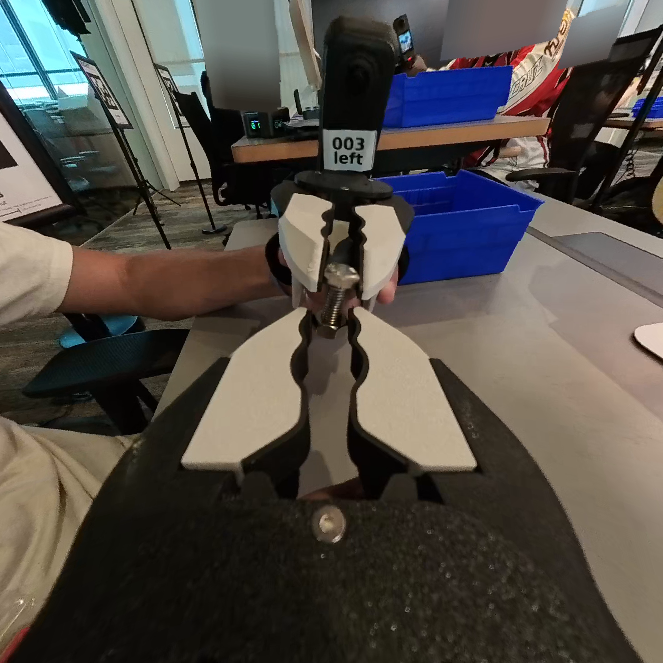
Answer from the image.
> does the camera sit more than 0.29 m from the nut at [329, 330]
nope
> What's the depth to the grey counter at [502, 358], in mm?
roughly 289 mm
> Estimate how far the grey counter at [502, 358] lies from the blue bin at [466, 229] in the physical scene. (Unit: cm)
roughly 17.3 cm
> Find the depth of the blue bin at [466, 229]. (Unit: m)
roughly 0.356 m
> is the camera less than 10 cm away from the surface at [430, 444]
yep
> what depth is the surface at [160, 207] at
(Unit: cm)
roughly 365.0 cm
